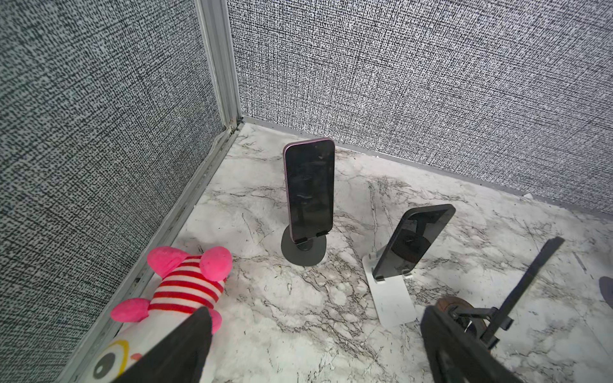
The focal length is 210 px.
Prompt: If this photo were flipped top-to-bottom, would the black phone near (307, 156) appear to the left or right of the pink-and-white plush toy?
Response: right

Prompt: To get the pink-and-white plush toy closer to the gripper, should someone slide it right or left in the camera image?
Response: right

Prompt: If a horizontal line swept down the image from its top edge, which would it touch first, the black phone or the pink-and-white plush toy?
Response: the black phone

